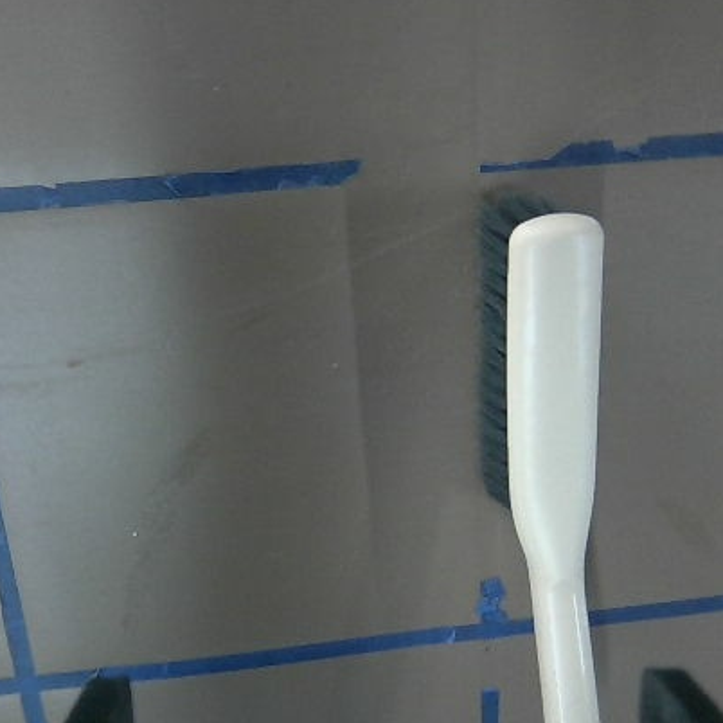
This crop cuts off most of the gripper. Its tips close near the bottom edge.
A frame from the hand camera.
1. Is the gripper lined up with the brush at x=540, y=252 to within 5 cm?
no
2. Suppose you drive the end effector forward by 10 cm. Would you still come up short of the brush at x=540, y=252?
yes
